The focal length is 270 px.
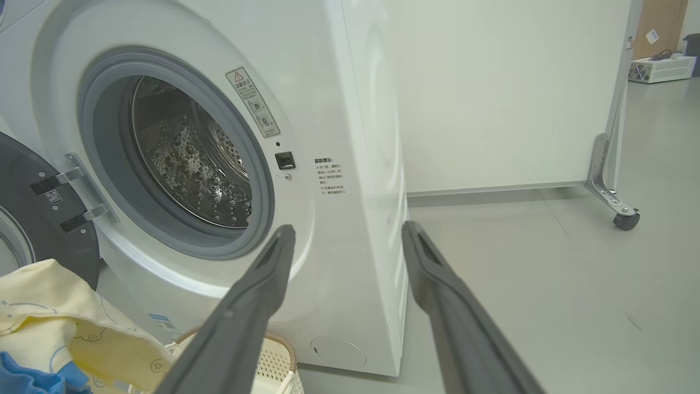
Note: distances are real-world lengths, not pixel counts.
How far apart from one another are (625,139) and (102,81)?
1.86 metres

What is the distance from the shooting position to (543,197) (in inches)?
38.03

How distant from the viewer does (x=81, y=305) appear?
10.21 inches

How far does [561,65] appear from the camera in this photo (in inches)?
28.10

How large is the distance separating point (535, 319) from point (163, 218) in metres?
0.80

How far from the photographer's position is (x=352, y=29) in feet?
0.96

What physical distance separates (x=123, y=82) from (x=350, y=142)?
0.36 metres

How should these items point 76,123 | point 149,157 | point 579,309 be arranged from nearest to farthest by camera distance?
point 76,123 < point 149,157 < point 579,309

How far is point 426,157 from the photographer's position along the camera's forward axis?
0.89m

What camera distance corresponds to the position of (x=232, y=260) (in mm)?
472

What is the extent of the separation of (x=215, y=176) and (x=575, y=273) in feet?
2.96

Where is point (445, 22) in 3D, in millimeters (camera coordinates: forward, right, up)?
(703, 249, 461)

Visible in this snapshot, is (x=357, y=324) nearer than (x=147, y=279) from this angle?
Yes

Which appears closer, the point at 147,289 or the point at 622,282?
the point at 147,289

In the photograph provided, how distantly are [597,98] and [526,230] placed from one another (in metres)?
0.43

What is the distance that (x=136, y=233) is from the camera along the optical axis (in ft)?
1.63

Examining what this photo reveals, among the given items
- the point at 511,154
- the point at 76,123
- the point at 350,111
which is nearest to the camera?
the point at 350,111

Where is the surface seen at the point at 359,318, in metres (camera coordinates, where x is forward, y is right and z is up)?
(0.436, 0.013, -0.202)

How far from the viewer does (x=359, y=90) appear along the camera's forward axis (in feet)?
1.03

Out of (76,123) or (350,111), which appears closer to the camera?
(350,111)

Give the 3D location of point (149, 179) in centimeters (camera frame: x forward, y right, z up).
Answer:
(49.8, -38.6, 2.9)

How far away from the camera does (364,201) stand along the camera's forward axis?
1.081ft

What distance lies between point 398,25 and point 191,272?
786mm
